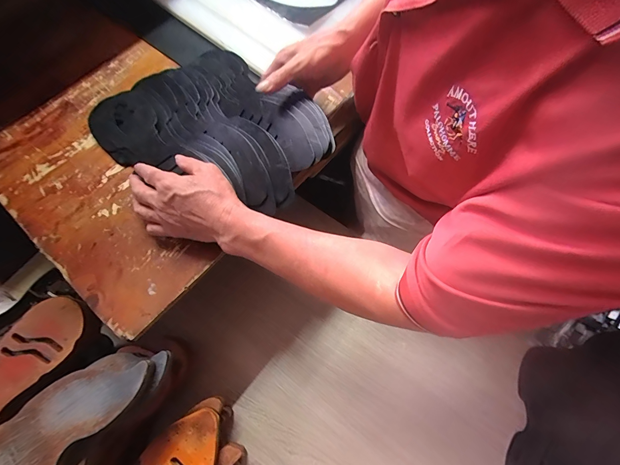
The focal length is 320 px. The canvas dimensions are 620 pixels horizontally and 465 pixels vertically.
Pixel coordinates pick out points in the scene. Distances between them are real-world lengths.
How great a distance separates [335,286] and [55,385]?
1.125 feet

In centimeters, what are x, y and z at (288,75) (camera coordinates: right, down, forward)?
(-2.7, -20.2, 40.7)

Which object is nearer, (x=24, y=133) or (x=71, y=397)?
(x=71, y=397)

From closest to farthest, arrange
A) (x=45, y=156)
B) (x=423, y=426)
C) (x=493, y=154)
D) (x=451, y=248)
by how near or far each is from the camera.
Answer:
(x=493, y=154) → (x=451, y=248) → (x=45, y=156) → (x=423, y=426)

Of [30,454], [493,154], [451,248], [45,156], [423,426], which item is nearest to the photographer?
[493,154]

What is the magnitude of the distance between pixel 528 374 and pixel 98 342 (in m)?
0.701

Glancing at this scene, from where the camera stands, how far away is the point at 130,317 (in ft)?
1.246

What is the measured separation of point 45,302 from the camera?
431 millimetres

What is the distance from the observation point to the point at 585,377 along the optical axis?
17.03 inches

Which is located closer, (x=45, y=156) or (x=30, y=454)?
(x=30, y=454)

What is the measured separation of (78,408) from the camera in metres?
0.356

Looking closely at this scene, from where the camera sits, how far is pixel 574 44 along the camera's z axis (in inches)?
5.42

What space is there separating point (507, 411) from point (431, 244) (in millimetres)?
427

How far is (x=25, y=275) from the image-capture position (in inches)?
24.18

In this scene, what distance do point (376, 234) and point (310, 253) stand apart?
0.218 meters

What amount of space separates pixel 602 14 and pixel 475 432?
0.570 meters

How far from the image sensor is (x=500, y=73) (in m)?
0.167

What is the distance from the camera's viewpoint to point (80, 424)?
351 millimetres

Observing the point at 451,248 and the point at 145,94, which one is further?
the point at 145,94

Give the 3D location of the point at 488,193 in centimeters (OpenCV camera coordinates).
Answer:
(11.3, -2.5, 20.1)

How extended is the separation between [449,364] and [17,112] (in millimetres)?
926

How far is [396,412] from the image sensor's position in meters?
0.517

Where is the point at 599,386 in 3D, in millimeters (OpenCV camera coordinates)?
(375, 199, 409)
